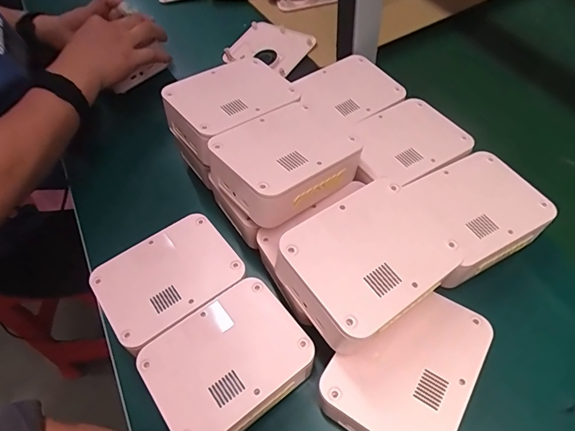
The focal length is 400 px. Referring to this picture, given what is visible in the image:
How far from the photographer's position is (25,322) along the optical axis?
1.040m

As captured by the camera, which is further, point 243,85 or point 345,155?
point 243,85

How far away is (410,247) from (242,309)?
0.155 m

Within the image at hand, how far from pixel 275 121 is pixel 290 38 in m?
0.269

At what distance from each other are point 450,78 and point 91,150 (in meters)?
0.488

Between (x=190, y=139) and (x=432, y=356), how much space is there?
0.310 metres

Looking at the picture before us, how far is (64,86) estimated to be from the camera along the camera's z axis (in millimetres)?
495

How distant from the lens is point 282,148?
37.1cm

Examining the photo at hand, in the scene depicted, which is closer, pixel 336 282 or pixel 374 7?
pixel 336 282

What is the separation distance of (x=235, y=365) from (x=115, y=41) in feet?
1.467

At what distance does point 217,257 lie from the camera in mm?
389

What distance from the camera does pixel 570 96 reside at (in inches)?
20.91

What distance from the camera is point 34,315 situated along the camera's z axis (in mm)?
1041

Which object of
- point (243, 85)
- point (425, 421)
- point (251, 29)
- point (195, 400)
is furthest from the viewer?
point (251, 29)

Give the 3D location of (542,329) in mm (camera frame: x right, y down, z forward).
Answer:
(229, 103, 361)

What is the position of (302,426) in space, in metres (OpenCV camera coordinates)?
(0.013, 0.182, 0.345)

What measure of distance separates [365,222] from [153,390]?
0.713 ft

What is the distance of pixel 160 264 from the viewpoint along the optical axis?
1.283 feet

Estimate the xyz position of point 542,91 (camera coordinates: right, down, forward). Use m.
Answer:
(0.344, -0.168, 0.541)

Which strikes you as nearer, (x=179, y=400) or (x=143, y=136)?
(x=179, y=400)

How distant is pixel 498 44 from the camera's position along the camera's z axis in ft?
1.890

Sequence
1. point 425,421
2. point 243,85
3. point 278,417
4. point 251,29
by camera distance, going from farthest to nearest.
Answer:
point 251,29 → point 243,85 → point 278,417 → point 425,421

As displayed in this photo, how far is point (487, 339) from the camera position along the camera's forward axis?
0.317 metres
